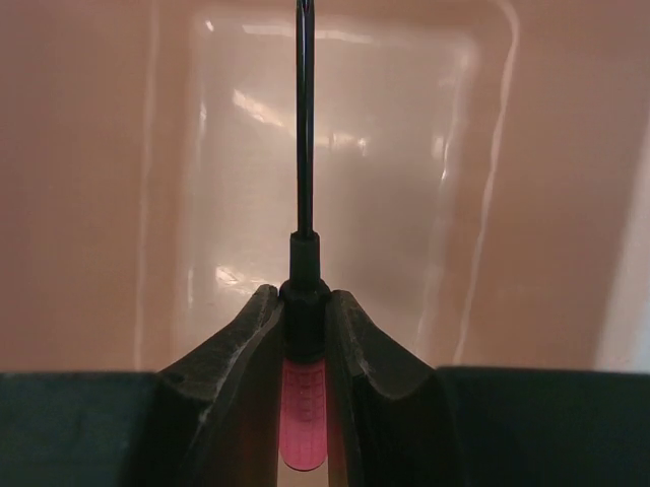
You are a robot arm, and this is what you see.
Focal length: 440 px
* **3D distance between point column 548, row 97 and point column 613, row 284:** 12.0 cm.
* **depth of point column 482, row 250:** 27.0 cm.
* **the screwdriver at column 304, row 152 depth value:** 13.1 cm.
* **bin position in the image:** column 59, row 203
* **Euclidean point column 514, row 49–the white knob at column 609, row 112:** Not in the image.
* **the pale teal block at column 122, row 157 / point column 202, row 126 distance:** Not visible.
